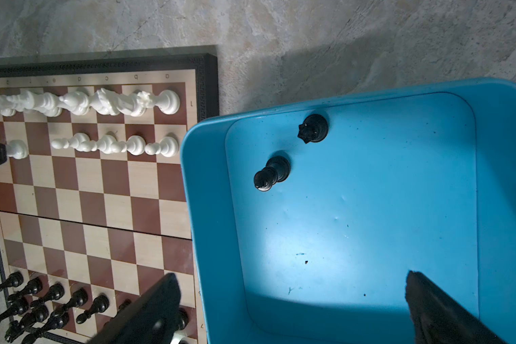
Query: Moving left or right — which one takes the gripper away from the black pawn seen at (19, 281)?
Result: right
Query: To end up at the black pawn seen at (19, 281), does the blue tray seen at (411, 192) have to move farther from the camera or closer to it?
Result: farther
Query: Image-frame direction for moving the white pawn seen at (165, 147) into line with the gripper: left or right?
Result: right
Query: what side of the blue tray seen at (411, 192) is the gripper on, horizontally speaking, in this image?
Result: left
